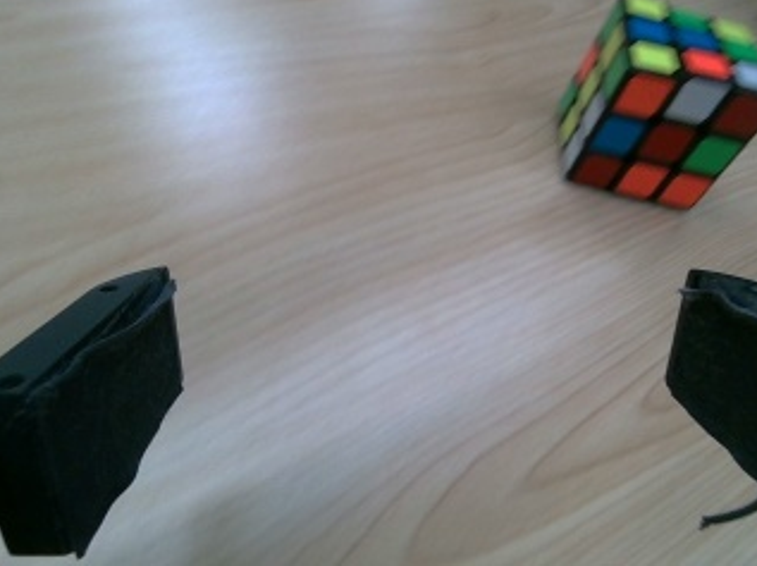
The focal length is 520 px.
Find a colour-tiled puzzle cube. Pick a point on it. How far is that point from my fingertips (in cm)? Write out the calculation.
Where the fingertips would meet: pixel (413, 313), depth ~ 11.4 cm
Colour-tiled puzzle cube: pixel (674, 94), depth ~ 18.4 cm
Ahead = object depth - fingertip depth = 18.4 - 11.4 = 7.0 cm
Right of the fingertips ~ 9.9 cm
Down from the fingertips ~ -7.4 cm
Straight-line distance = sqrt(ahead**2 + right**2 + down**2) = sqrt(7.0**2 + 9.9**2 + (-7.4)**2) = 14.2 cm
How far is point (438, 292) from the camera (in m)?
0.178
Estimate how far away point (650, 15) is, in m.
0.200
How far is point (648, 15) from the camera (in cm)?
20.0
